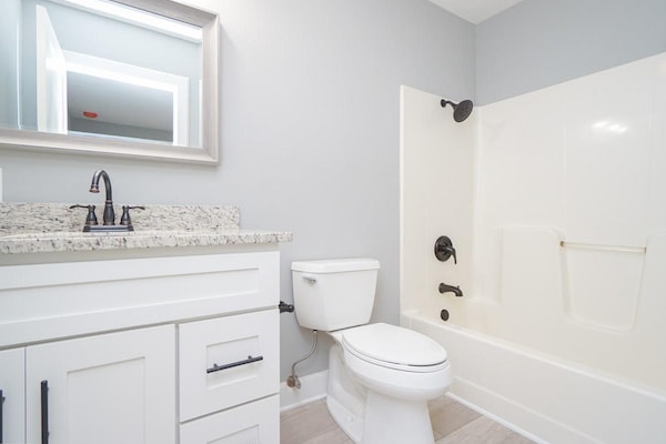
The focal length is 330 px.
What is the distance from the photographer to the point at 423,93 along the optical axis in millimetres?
2025

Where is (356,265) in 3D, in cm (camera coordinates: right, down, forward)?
(11, 20, 152)

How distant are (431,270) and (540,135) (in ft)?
3.37

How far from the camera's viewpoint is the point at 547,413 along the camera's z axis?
4.40 ft

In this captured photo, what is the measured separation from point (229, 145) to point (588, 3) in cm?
206

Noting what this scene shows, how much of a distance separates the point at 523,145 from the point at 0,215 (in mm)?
2463

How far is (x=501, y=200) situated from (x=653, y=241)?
2.54 ft

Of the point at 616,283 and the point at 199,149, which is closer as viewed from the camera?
the point at 199,149

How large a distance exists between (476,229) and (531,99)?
0.87 meters

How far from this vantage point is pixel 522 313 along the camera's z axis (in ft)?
6.38

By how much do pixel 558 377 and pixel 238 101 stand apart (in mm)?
1748

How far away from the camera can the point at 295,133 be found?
1583 millimetres

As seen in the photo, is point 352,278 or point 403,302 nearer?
point 352,278

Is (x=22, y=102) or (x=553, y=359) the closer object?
(x=22, y=102)

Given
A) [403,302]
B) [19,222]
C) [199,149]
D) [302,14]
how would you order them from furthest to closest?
[403,302]
[302,14]
[199,149]
[19,222]

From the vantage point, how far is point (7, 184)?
1.05m

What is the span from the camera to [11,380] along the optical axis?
0.67 meters

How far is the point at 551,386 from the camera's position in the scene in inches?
52.5

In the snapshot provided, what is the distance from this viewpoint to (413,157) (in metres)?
1.98

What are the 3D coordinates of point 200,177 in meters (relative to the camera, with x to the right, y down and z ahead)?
(-0.54, -0.18, 1.36)

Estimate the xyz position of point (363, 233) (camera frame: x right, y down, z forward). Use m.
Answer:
(0.17, 0.06, 1.80)

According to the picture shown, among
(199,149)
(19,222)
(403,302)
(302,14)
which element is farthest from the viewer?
(403,302)

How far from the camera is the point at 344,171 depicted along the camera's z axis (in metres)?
1.74
